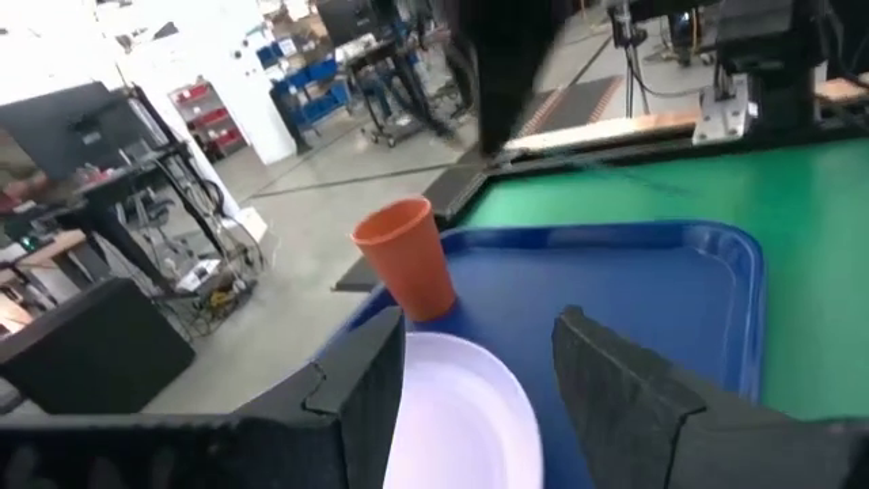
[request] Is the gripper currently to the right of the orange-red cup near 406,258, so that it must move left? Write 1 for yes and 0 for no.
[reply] 1
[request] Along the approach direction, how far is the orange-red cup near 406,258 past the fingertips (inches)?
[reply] 11.3 in
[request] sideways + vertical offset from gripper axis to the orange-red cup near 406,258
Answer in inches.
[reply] left by 1.6 in, then down by 3.7 in
